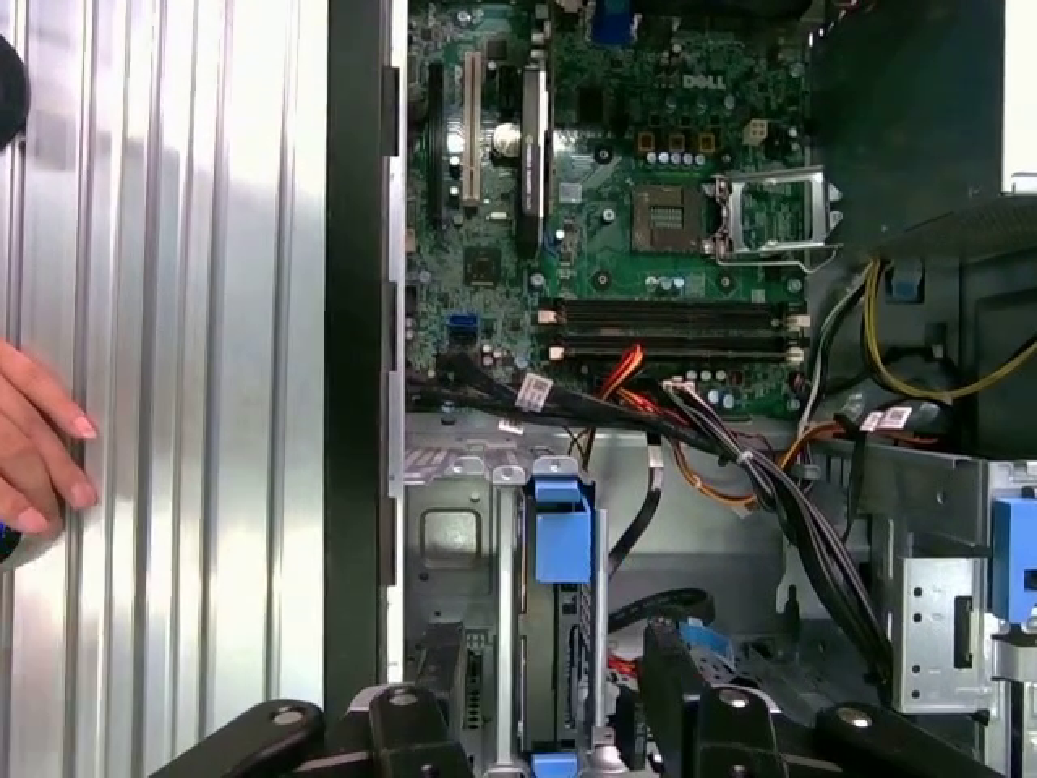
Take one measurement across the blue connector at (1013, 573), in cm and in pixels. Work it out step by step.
Physical size: about 4.7 cm
Endpoints: (1013, 498), (1013, 623)
Size in pixels = 623 - 498 = 125 px
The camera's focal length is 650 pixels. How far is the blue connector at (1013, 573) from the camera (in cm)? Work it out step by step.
Distance from the camera = focal length * physical size / size in pixels = 650 * 4.7 / 125 = 24.4 cm
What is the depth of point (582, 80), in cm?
37.9
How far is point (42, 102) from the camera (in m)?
0.380
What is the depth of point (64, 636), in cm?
38.4
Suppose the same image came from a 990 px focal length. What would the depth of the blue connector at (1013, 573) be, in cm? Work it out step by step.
Distance from the camera = focal length * physical size / size in pixels = 990 * 4.7 / 125 = 37.2 cm
